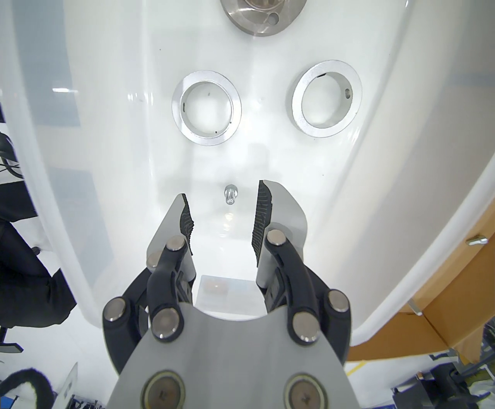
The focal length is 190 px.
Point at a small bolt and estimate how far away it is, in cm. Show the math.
Position in the image: (230, 193)
Edge pixels: (231, 184), (231, 205)
Size in the image = 205 - 184 = 21 px
Physical size ≈ 1.9 cm
Depth = focal length * physical size / size in the image = 190 * 1.9 / 21 = 17.2 cm
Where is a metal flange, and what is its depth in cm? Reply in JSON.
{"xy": [263, 15], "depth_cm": 10.7}
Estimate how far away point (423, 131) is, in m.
0.146
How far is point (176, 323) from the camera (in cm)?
5.6
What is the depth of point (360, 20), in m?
0.113
